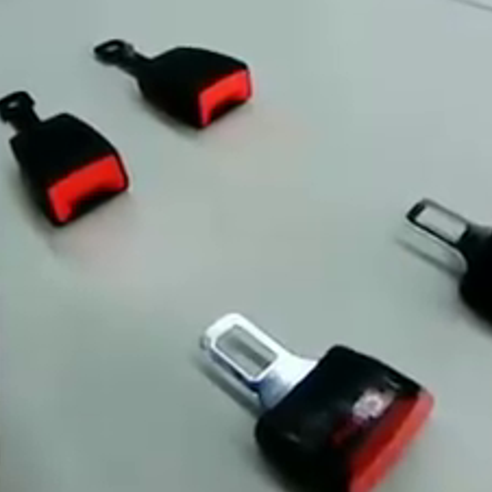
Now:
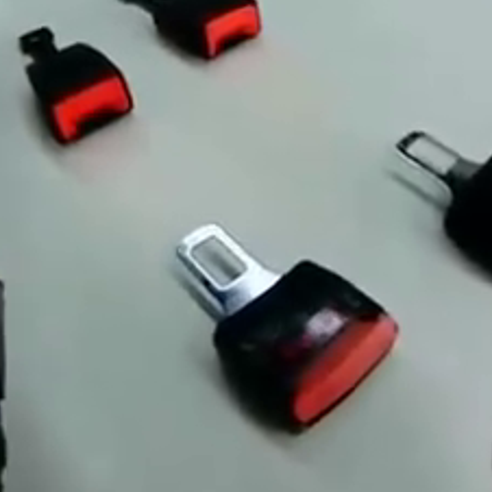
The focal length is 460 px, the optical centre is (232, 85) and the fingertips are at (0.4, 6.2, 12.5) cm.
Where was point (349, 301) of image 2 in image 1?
[389, 382]
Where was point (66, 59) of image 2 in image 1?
[52, 131]
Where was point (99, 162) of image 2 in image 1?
[97, 244]
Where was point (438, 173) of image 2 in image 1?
[449, 240]
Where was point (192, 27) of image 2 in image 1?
[184, 95]
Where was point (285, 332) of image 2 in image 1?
[331, 420]
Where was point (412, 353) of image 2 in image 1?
[447, 422]
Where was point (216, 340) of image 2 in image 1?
[258, 434]
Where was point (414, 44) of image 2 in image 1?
[405, 103]
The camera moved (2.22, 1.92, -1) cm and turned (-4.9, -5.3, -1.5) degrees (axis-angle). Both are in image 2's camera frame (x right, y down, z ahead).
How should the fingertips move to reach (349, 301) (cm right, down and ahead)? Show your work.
Match in image 1: (389, 382)
Lens distortion: too large to triangulate
Depth by eye ≈ 13.1 cm
Right of the camera ≈ 3.7 cm
Down from the camera ≈ 6.9 cm
Offset = (right, down, depth) − fingertips = (3.7, 6.9, 13.1) − (0.4, 6.2, 12.5) = (3.3, 0.7, 0.6) cm
Is that point where the fingertips would close? maybe
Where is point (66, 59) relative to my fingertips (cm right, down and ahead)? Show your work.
Match in image 1: (52, 131)
Lens distortion: large, but it has little effect on this depth
Without the rotation = (52, 131) rotated by (4.9, 5.3, 1.5) degrees = (100, 87)
Disparity in x = 100 − 66 = 34 px
Pixels from centre = 100 − 232 = -132 px
Depth = (focal length × move right − pixels from centre × move ahead) ÷ disparity = (460 × 2.22 − (-132) × (-1)) ÷ 34 = (1021.2 − 132) ÷ 34 = 889.2 ÷ 34 = 26.2 cm
Right of the camera ≈ -9.9 cm
Down from the camera ≈ -1.5 cm
Offset = (right, down, depth) − fingertips = (-9.9, -1.5, 26.2) − (0.4, 6.2, 12.5) = (-10.3, -7.7, 13.7) cm
Is that point where the fingertips would close? no
